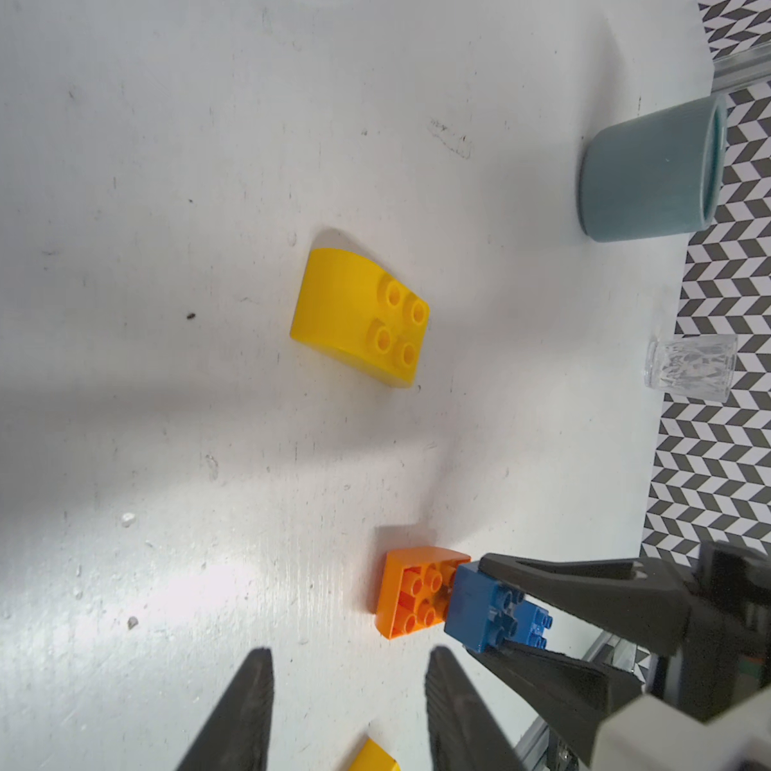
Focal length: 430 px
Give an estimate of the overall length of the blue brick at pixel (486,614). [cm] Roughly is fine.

5 cm or so.

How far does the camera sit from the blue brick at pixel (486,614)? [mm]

It's about 197 mm away.

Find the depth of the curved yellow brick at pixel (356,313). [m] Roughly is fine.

Somewhere near 0.16 m.

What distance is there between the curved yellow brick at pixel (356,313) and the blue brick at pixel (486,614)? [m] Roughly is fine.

I'd say 0.14 m.

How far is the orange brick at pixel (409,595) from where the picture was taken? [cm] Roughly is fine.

Around 20 cm.

